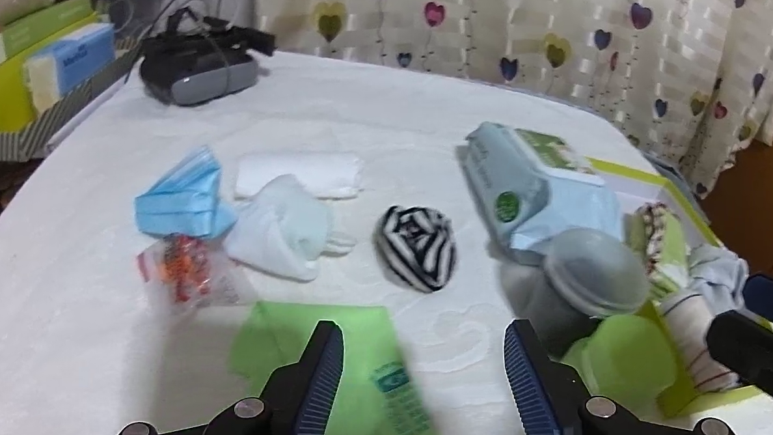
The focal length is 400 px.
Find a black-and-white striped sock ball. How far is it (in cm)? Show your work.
Pixel: (417, 254)
Edge pixels: (402, 287), (427, 207)
Size in the image = √((427 − 402)² + (287 − 207)²) = 84 px
Actual size ≈ 5.7 cm
Distance from the camera = focal length × actual size / size in the image = 400 × 5.7 / 84 = 27.1 cm
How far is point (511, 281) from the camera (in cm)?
28.0
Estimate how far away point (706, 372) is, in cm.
19.1
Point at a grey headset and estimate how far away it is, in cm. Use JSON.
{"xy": [197, 70], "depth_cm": 36.2}
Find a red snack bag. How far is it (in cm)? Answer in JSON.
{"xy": [184, 269], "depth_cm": 19.4}
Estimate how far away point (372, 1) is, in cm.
62.2
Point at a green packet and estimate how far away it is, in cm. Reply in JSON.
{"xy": [356, 370], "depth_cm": 19.9}
